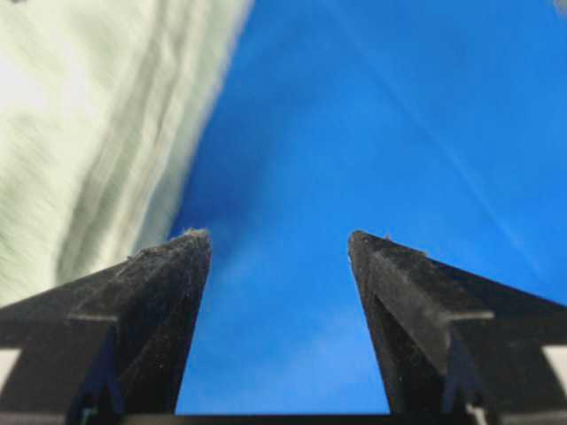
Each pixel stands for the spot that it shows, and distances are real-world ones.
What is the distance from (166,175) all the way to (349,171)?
0.366 ft

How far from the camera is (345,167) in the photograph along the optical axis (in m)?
0.36

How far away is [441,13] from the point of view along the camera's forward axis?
1.262 feet

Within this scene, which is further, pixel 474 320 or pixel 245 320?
pixel 245 320

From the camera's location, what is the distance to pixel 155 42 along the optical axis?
0.958ft

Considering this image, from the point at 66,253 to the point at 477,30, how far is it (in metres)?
0.29

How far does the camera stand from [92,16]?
29.1 cm

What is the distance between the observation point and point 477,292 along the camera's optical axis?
10.0cm

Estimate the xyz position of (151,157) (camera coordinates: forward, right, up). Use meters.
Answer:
(0.322, -0.072, 0.036)

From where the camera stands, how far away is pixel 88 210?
0.30 meters

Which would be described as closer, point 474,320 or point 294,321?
point 474,320

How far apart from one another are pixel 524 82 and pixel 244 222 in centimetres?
20.3

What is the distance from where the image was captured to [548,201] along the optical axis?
35.2 centimetres

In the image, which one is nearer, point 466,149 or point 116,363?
point 116,363

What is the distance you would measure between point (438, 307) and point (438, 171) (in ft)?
0.91

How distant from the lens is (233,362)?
0.33 m

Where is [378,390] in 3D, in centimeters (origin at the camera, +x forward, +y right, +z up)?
(32.7, 5.6, -9.6)

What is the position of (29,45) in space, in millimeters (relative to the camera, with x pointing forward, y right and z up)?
(290, -126, 89)

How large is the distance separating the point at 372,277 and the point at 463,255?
232 mm

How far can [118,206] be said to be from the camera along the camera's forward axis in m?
0.31
